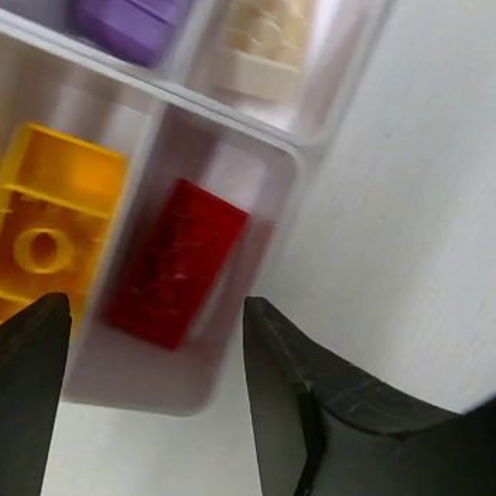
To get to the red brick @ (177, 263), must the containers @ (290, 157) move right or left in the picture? left
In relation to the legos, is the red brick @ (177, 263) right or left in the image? right
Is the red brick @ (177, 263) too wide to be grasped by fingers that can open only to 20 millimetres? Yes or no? yes
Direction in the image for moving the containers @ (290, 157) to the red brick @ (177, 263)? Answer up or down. down
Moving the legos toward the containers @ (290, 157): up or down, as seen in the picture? up
